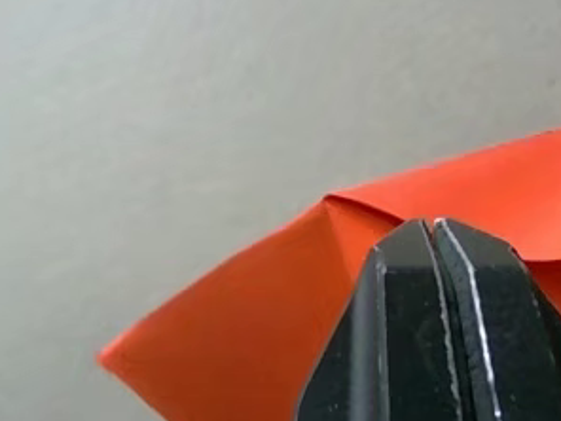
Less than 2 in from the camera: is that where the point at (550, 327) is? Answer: nope
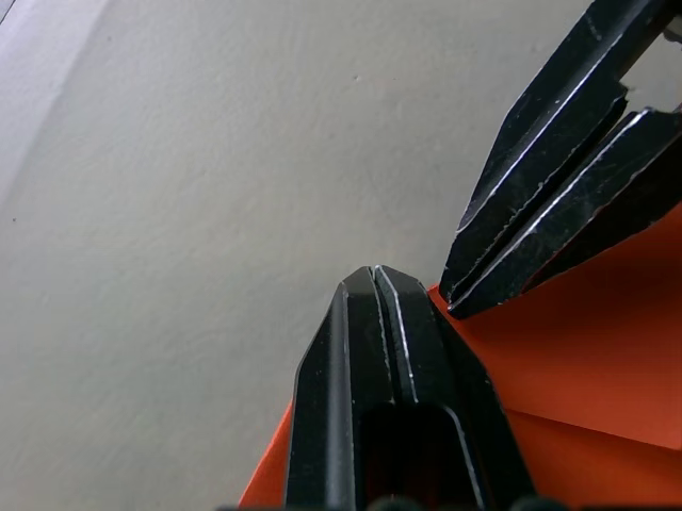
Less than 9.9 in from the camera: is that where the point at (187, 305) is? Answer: yep
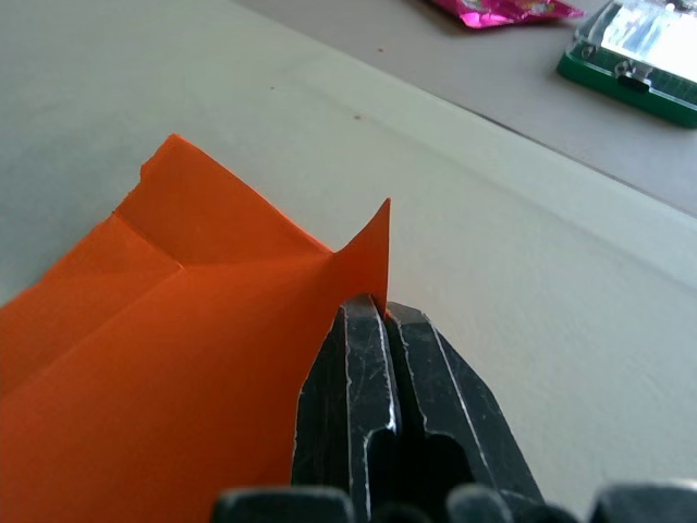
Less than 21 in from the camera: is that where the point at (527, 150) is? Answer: yep
